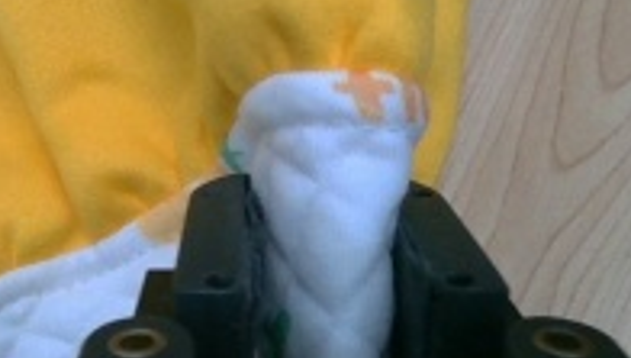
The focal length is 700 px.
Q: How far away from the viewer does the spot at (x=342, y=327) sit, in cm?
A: 9
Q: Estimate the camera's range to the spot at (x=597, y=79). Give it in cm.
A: 19
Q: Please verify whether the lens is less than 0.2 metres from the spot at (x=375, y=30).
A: Yes.
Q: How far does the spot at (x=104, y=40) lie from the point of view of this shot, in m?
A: 0.15
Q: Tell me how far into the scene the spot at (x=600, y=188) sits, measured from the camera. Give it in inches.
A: 7
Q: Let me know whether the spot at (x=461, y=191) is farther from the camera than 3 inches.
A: Yes.
